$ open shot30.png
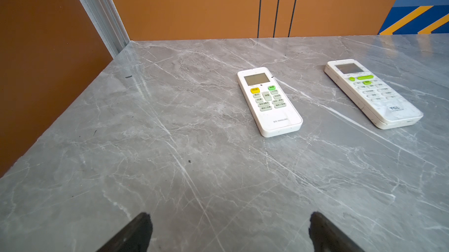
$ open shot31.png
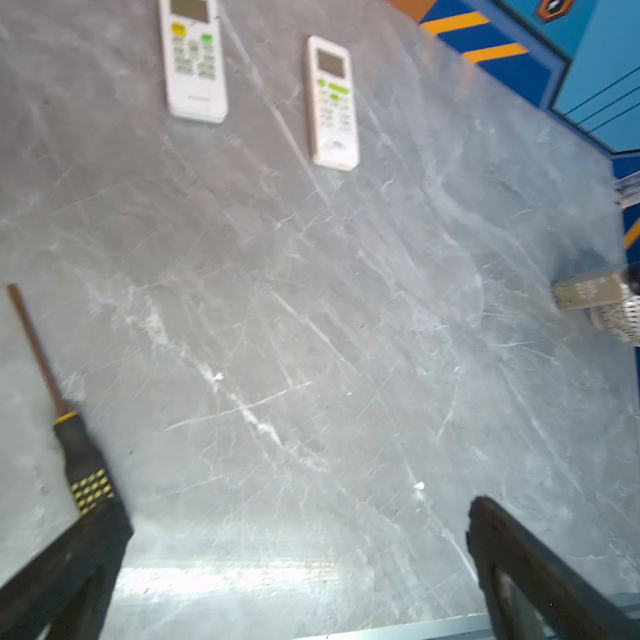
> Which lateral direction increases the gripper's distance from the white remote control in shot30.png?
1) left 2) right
1
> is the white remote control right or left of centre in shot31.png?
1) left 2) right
1
